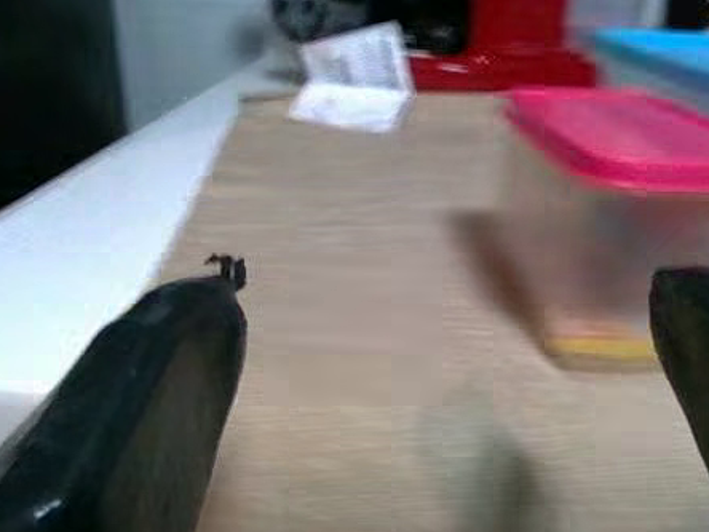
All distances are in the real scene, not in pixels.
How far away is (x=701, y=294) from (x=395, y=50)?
15.63 inches

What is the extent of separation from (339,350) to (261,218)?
101 millimetres

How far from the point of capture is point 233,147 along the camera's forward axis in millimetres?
369

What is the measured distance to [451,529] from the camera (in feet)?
0.526

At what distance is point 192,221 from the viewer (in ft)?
0.923

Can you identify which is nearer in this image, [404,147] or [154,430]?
[154,430]

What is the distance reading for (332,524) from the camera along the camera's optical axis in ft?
0.531

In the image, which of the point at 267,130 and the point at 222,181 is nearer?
the point at 222,181

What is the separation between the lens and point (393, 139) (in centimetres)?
38.7

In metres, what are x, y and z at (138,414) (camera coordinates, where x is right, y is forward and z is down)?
(-0.021, 0.065, 0.014)

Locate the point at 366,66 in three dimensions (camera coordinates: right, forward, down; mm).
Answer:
(9, 453, -141)

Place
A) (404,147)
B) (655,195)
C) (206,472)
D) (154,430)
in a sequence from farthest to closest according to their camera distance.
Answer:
(404,147)
(655,195)
(206,472)
(154,430)

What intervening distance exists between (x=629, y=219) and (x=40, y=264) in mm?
203

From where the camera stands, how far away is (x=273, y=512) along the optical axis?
164mm

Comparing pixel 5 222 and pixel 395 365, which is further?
pixel 5 222

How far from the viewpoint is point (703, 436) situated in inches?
3.39

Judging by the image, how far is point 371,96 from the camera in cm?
44.2

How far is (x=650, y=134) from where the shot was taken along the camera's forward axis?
0.180 meters

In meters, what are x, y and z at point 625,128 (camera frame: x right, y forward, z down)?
(0.080, 0.186, -0.041)

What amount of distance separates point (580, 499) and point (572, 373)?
40 millimetres

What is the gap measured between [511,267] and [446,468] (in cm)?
10.0

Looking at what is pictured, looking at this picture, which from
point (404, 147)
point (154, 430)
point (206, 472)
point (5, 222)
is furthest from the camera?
point (404, 147)

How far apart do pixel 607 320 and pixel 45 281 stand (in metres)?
0.189
